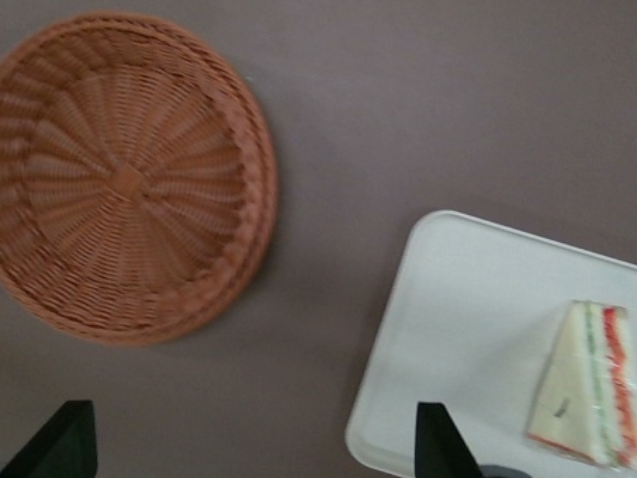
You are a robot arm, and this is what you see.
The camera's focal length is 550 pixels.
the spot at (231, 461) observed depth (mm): 561
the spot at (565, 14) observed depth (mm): 479
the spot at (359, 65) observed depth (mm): 497
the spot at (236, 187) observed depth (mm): 505
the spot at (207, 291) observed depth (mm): 496
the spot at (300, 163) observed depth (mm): 513
